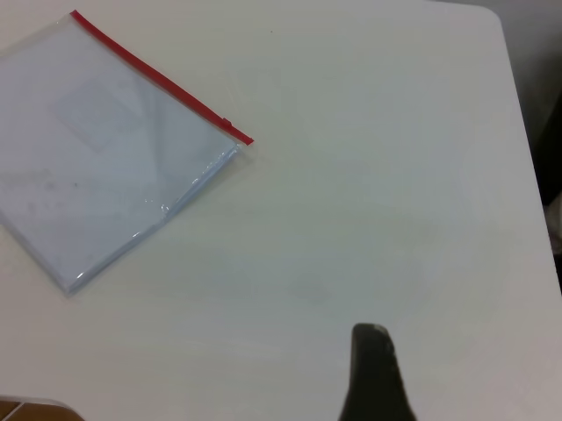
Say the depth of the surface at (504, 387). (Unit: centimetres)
~46cm

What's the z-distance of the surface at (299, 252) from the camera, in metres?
~0.52m

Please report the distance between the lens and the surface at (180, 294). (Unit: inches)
~19in

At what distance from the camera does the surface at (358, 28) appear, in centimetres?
~69cm

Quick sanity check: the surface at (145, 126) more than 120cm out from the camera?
nope

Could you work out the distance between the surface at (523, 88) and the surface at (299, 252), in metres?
~0.63m

